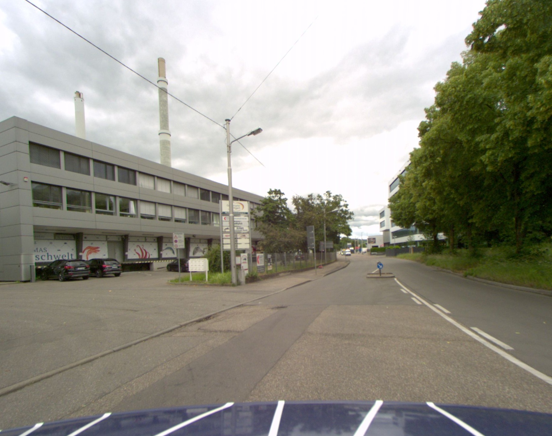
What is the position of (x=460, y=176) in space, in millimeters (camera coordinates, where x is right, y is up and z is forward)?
(9814, 2138, 15569)

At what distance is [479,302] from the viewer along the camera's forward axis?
31.5 feet

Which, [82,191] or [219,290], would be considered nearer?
[219,290]

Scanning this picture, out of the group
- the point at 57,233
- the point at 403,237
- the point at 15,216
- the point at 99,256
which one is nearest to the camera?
the point at 15,216

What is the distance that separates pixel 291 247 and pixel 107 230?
18.2 metres

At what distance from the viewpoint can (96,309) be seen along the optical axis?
1062 cm

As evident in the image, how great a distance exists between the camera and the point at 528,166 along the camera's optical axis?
13624 millimetres

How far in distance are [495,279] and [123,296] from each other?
18.6 m

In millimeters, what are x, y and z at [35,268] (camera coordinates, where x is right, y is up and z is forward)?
(-18631, -3977, 22582)

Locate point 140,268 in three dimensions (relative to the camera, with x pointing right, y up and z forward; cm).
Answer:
(-1591, -604, 3401)

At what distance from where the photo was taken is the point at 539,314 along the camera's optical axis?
24.2ft

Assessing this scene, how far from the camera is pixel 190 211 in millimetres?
41548

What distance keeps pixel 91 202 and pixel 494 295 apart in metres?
31.2

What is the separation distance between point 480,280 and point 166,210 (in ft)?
105

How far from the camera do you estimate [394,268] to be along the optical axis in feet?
104

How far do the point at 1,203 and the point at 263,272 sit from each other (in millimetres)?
21643

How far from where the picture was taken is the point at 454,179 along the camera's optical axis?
60.5ft

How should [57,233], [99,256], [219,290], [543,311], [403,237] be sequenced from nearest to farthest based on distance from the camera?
[543,311] < [219,290] < [57,233] < [99,256] < [403,237]

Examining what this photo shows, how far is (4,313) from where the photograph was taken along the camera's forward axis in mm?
10592

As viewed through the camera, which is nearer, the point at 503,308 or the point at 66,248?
the point at 503,308

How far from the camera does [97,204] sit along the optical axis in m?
31.8

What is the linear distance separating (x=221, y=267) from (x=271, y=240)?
25.2 ft

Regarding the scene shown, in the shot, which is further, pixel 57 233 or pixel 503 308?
pixel 57 233
